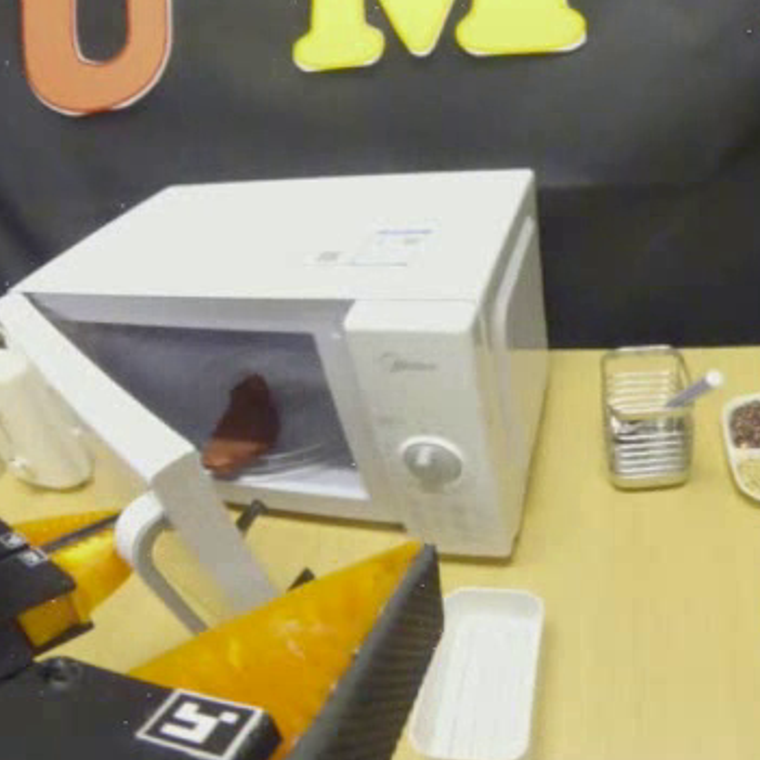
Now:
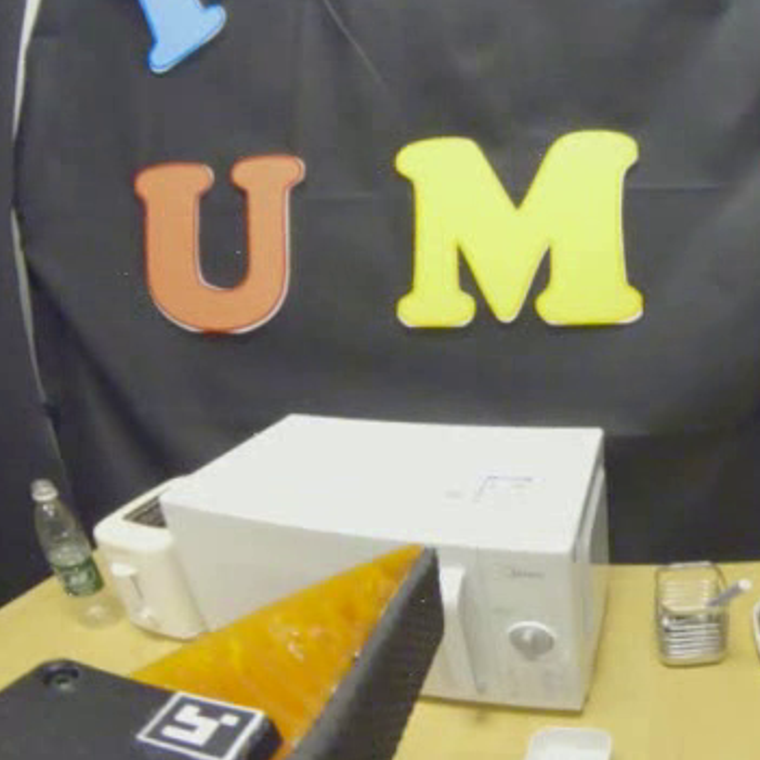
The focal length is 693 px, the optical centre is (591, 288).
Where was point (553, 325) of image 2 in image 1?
[477, 57]
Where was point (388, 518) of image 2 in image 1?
[252, 298]
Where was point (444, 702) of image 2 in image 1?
[348, 535]
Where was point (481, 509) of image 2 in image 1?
[362, 274]
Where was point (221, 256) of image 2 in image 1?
[100, 27]
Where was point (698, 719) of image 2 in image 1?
[657, 566]
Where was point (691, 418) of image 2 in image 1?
[645, 165]
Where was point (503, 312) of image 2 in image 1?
[417, 45]
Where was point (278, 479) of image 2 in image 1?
[131, 251]
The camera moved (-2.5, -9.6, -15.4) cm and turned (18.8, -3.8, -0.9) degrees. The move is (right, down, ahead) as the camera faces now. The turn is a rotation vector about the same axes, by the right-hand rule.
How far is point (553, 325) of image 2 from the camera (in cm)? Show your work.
In image 1: (477, 57)
Lens distortion: too large to triangulate
Depth ≈ 102.1 cm
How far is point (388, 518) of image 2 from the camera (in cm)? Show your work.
In image 1: (252, 298)
Lens distortion: too large to triangulate
Depth ≈ 56.9 cm
